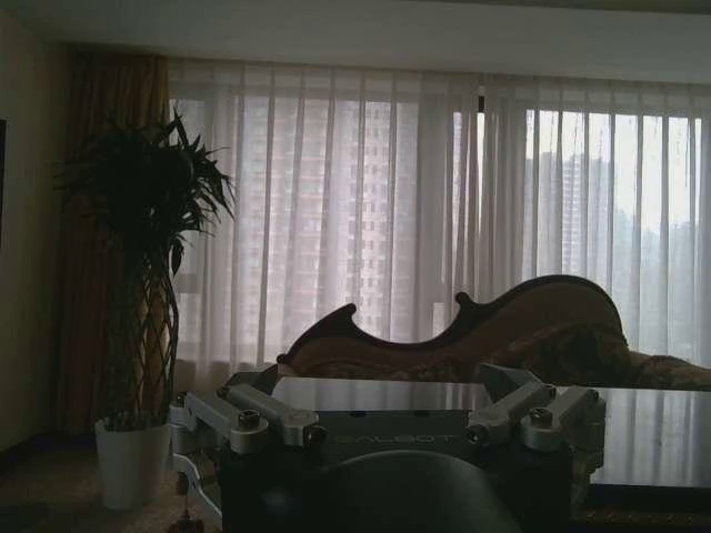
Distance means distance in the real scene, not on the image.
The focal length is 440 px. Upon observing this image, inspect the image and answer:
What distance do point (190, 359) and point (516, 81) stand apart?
2.685 m

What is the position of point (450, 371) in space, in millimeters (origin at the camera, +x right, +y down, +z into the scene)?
(413, 436, 1905)

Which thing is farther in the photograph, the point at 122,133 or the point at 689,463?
the point at 122,133

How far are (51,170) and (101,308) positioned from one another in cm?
80.7

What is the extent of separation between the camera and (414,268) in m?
2.700

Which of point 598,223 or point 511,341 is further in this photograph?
point 598,223

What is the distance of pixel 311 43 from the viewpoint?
2.306 m

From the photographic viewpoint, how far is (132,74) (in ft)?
8.283

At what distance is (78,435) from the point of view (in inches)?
96.76

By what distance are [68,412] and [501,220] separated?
2.791 meters

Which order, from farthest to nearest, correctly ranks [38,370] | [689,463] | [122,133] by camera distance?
[38,370] > [122,133] > [689,463]

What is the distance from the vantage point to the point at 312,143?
2.695 metres

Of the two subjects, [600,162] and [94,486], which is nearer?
[94,486]

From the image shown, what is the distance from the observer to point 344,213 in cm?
269.1

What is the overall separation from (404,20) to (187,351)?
218.3cm

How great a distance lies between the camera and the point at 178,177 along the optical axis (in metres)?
1.891

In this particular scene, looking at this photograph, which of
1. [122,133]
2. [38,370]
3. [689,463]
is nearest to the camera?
[689,463]

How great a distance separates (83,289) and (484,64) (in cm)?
262.1

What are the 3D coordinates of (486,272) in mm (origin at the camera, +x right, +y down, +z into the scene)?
(812, 6, 2725)

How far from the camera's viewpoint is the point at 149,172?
6.035 feet

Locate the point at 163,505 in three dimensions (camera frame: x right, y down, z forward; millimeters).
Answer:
(-828, 1013, 1873)

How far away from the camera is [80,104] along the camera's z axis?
250.0 cm

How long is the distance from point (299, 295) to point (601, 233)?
6.382ft
